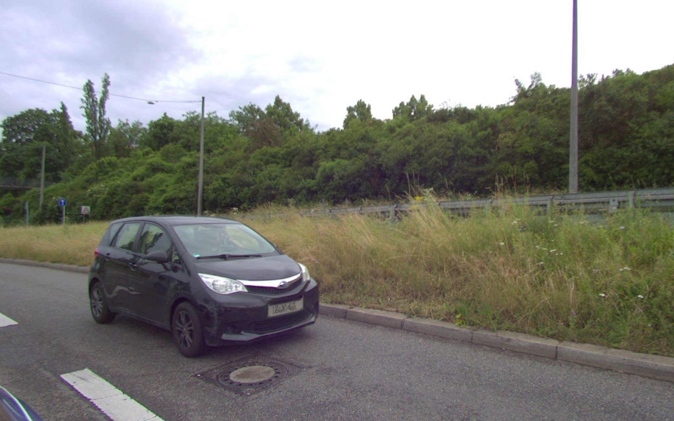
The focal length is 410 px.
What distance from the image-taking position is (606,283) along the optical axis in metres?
4.80

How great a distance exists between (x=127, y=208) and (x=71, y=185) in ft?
71.3

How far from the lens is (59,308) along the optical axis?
24.4 feet

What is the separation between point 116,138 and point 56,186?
59.1 ft

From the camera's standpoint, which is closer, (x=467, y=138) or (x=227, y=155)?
(x=467, y=138)

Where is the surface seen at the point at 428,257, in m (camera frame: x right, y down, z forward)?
(1.58, 0.78, 6.93)

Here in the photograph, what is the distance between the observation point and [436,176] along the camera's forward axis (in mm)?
25451

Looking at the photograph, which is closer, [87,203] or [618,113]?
[618,113]

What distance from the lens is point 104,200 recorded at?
158 feet

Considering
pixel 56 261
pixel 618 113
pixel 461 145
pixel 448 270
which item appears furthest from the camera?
pixel 461 145

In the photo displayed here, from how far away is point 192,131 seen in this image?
214 feet

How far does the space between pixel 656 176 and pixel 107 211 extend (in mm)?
51187

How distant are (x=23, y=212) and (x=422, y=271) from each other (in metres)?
71.1

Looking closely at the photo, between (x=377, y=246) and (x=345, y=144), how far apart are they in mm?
27947

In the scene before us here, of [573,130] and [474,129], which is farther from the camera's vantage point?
[474,129]

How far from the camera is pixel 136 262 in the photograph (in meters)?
5.10

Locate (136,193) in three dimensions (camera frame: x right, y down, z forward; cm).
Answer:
(-2241, -182, 4687)

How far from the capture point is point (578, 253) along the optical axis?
19.3 ft

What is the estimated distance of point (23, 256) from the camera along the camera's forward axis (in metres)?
16.8

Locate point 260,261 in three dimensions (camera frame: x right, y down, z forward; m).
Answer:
(-0.99, 0.65, 5.37)

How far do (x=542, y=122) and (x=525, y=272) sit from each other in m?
18.4

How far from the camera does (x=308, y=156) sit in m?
35.6

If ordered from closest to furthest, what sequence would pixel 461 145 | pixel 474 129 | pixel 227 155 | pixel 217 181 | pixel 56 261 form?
pixel 56 261 < pixel 461 145 < pixel 474 129 < pixel 217 181 < pixel 227 155
